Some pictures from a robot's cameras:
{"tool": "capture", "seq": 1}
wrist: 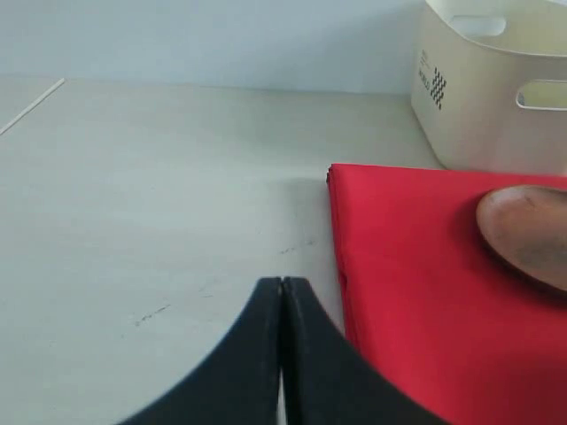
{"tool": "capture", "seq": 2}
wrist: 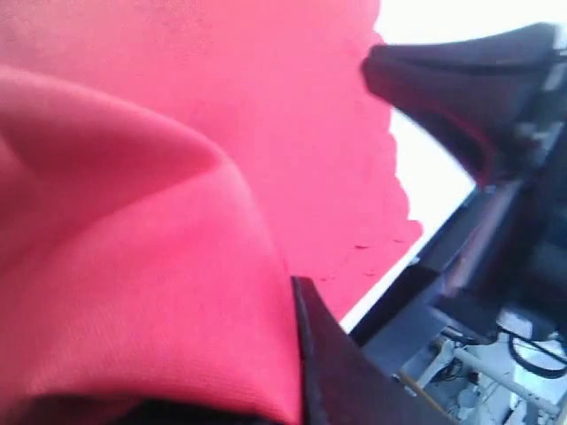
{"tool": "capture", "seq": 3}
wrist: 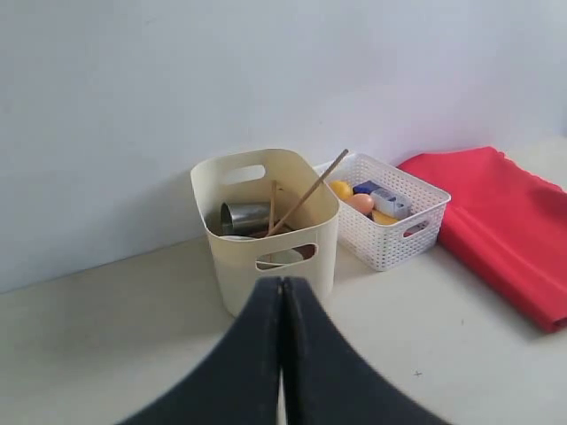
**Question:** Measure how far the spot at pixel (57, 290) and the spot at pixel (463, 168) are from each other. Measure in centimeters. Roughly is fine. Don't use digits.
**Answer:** Seventy-five centimetres.

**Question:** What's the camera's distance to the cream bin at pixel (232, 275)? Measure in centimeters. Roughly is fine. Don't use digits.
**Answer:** Fifty-four centimetres.

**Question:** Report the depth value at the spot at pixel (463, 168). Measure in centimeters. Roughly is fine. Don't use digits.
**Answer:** Eighty-six centimetres.

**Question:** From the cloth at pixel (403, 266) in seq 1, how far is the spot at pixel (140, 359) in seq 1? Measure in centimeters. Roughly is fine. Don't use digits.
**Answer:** Twenty-one centimetres.

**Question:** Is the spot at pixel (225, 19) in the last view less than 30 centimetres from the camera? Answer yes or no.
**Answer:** No.

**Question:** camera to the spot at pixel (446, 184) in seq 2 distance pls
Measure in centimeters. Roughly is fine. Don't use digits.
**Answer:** Thirty-nine centimetres.

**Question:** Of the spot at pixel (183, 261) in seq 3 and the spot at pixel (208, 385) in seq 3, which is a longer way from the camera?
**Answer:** The spot at pixel (183, 261) in seq 3.

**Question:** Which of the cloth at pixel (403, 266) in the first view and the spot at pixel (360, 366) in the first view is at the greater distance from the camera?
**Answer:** The cloth at pixel (403, 266) in the first view.

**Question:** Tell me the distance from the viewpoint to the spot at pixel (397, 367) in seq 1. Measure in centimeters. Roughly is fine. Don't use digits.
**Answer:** Twenty-eight centimetres.

